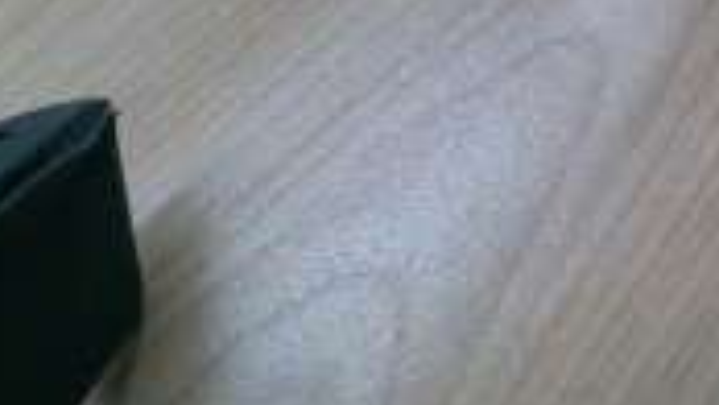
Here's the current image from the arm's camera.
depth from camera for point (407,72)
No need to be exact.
roughly 145 mm
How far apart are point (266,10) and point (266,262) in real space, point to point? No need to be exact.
roughly 42 mm
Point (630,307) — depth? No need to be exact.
roughly 129 mm
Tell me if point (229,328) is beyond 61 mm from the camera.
yes
